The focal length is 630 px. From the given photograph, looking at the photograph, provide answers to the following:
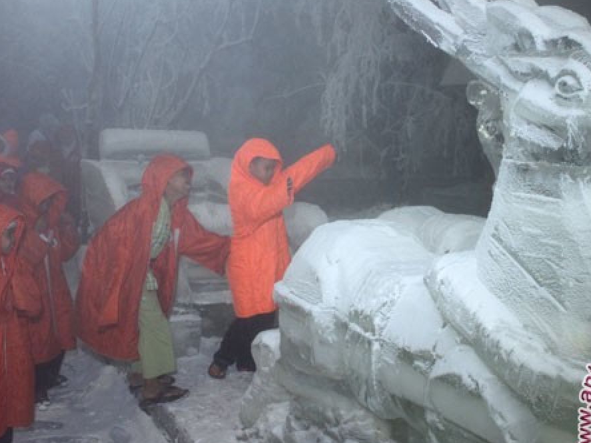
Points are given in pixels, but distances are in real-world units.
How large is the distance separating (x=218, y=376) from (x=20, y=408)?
1.25 meters

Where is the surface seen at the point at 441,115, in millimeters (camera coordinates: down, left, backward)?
(-1587, -2186, -9309)

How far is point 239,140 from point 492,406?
12835 mm

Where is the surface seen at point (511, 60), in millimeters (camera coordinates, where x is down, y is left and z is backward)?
(-504, -674, -1927)

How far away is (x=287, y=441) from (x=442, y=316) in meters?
1.20

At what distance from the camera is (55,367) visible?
4.76 meters

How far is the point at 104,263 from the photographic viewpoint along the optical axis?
4.46m

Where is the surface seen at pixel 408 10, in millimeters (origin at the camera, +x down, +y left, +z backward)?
(-756, -404, -2234)

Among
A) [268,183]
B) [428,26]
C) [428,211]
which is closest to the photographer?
[428,26]

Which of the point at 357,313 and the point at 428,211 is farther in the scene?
the point at 428,211

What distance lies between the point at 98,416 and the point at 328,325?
246cm

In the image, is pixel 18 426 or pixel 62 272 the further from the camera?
pixel 62 272

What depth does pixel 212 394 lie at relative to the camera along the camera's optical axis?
4.11 metres

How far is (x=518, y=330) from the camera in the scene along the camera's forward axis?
1.89 meters

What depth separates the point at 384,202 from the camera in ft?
33.3

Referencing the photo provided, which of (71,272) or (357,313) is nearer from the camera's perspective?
(357,313)

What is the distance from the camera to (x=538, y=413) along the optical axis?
5.94ft

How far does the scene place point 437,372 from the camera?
6.70 feet

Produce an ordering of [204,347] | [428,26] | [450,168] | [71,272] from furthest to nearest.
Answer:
[450,168]
[71,272]
[204,347]
[428,26]

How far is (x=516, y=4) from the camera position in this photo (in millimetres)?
1937

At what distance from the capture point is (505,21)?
75.3 inches

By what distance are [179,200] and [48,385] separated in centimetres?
168

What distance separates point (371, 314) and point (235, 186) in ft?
6.34
